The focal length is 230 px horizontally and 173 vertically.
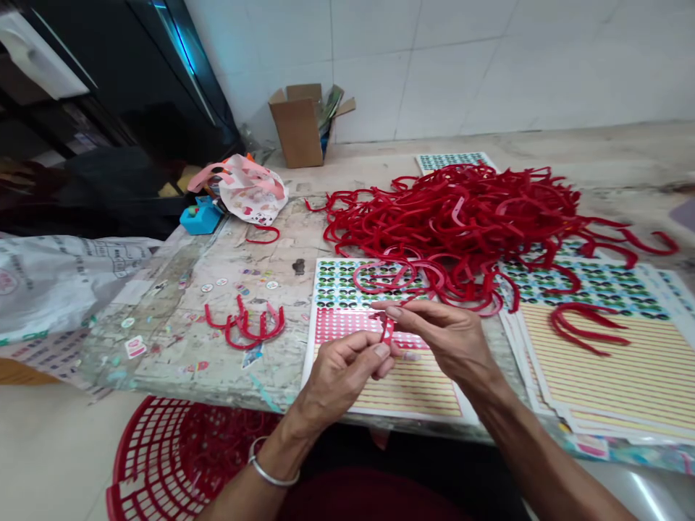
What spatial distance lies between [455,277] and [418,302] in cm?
22.8

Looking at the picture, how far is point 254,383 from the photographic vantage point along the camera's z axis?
337 mm

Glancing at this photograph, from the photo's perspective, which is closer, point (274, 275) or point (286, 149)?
point (274, 275)

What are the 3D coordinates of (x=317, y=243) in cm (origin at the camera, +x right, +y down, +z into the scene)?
(-7.9, -5.8, 56.5)

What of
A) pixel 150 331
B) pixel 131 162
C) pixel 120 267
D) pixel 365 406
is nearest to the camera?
pixel 365 406

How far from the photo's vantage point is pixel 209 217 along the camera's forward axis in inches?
22.47

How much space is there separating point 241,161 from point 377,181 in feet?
1.411

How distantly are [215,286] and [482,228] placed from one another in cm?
52.6

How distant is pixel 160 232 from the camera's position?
802 millimetres

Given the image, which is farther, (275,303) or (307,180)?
(307,180)

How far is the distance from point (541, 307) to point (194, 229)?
776 millimetres

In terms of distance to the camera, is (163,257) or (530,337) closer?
(530,337)

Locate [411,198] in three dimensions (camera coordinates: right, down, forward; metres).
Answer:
(0.127, -0.174, 0.508)

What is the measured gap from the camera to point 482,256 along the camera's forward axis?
475mm

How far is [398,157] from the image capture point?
0.899 m

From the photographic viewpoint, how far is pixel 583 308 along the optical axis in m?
0.450

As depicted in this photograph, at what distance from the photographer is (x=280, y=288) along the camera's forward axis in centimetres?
46.3

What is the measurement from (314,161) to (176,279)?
713 mm

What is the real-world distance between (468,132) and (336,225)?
0.874 m

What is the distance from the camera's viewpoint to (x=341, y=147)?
1007mm

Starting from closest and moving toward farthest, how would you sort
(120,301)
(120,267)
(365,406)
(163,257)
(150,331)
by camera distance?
(365,406) → (150,331) → (120,301) → (163,257) → (120,267)

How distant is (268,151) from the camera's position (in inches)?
39.68

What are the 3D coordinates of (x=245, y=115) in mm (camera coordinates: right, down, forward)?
(-428, -808, 884)
